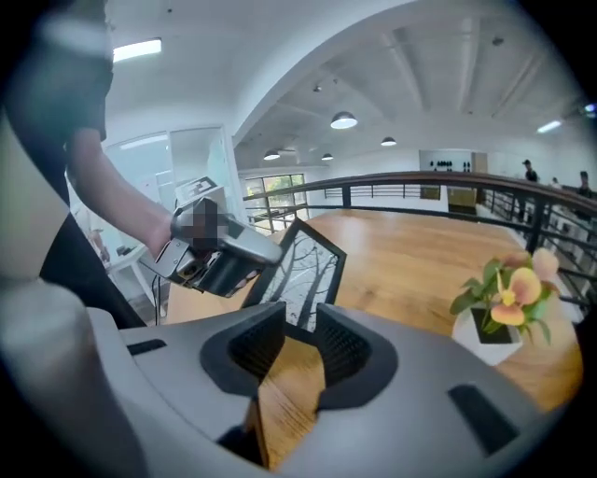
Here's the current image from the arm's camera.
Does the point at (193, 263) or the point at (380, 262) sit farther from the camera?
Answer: The point at (380, 262).
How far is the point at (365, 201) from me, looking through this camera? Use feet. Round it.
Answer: 19 feet.
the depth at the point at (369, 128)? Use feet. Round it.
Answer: 13 feet.
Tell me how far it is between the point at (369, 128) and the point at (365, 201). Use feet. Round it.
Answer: 9 feet.
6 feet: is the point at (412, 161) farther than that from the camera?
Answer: Yes.
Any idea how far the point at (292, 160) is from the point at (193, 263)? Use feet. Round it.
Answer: 19 feet.
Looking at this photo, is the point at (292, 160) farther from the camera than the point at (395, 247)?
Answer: Yes.
